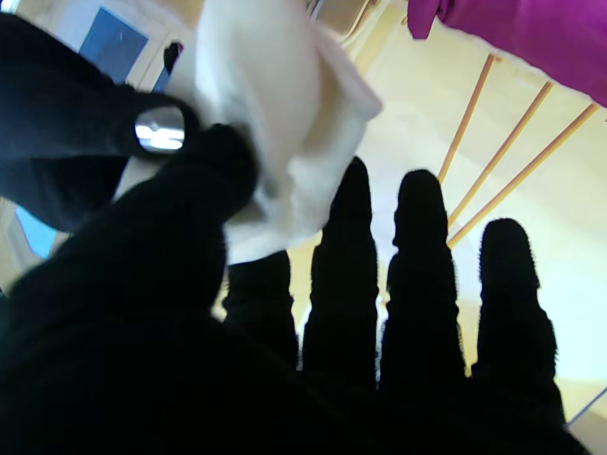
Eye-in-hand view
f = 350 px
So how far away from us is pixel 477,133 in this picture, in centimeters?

Approximately 52.8 centimeters

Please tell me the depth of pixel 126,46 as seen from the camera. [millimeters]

Approximately 831 millimeters

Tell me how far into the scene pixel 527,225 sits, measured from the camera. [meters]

Approximately 0.486 meters

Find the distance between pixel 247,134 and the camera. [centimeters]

Approximately 9.2 centimeters

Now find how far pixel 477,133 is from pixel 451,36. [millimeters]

Approximately 172 millimeters

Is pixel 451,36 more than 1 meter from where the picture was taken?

No

